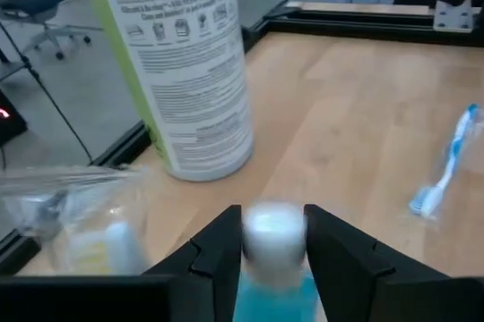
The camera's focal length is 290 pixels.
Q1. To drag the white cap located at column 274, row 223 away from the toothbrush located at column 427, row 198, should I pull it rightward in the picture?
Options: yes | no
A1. no

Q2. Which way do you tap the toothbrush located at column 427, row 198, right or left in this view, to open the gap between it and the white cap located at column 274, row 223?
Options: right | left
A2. right

